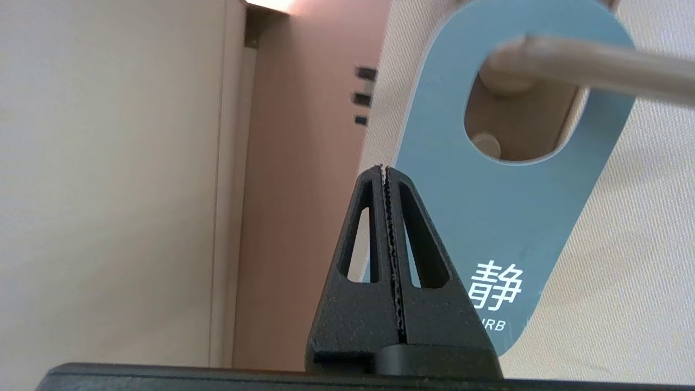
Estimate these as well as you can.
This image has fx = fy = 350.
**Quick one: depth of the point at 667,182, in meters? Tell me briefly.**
The point at 667,182 sits 0.184 meters from the camera.

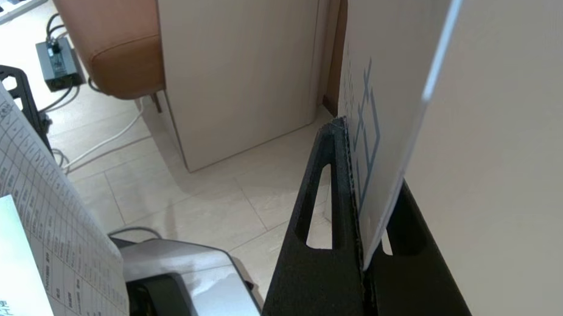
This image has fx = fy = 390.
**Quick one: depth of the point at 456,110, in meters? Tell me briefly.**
The point at 456,110 sits 0.528 meters from the camera.

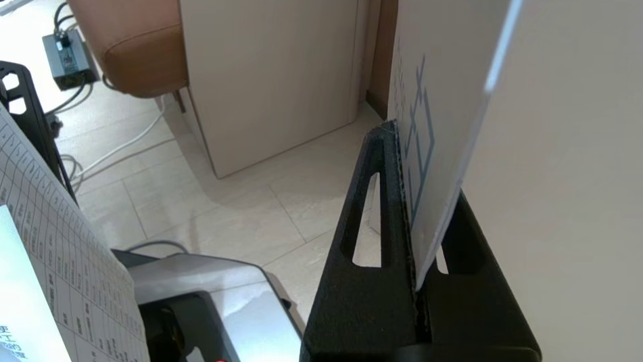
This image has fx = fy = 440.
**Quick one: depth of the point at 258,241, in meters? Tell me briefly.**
The point at 258,241 sits 1.029 meters from the camera.

